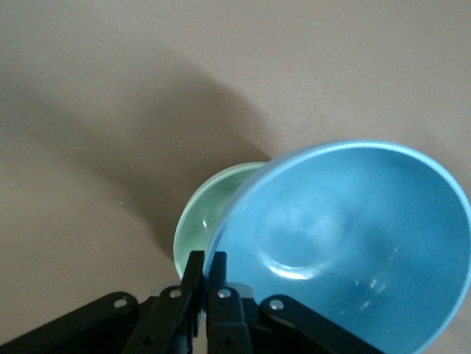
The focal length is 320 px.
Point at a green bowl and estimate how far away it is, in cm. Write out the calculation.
Pixel: (204, 216)
Opposite edges: (174, 260), (238, 164)
Apparent span = √((238 - 174)² + (260 - 164)²) = 115 px
Physical span ≈ 8.9 cm
Distance = focal length · physical span / apparent span = 320 · 8.9 / 115 = 24.8 cm
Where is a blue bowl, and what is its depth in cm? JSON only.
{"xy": [356, 241], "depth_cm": 19.1}
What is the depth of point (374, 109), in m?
0.288
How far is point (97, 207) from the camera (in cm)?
27.1
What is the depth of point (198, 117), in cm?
26.5
